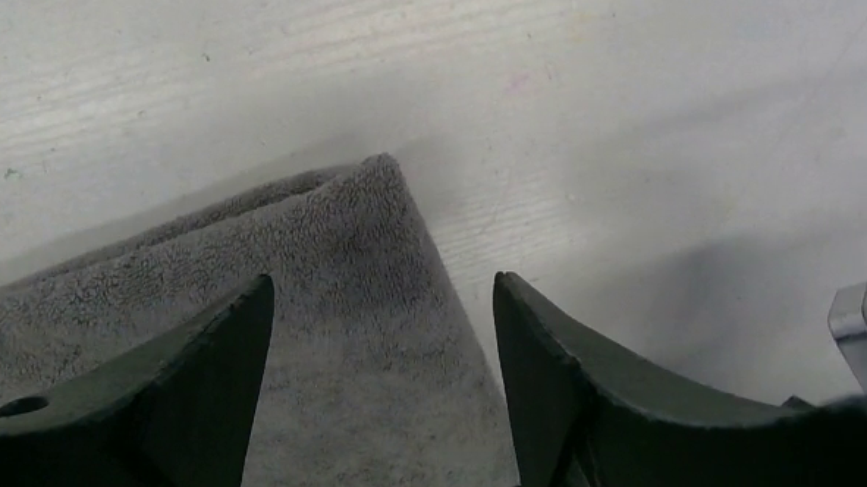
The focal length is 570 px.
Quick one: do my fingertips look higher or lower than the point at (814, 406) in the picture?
Higher
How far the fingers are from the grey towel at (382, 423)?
About 115mm
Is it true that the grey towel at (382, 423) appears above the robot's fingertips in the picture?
No
